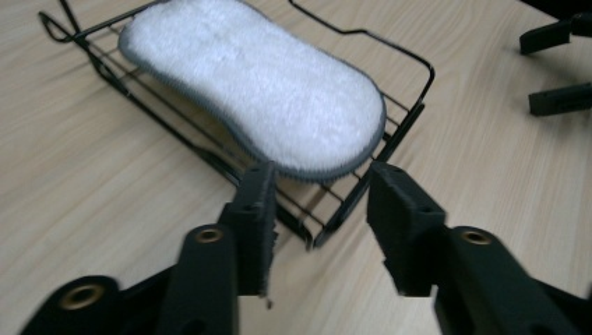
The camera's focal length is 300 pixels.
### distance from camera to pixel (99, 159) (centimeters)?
Approx. 18.3 centimetres.

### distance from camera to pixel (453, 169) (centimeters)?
Approx. 23.0 centimetres.

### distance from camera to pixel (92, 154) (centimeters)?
Approx. 18.4 centimetres.

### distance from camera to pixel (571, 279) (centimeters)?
Approx. 19.9 centimetres.

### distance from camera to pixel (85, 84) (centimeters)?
Approx. 21.1 centimetres.

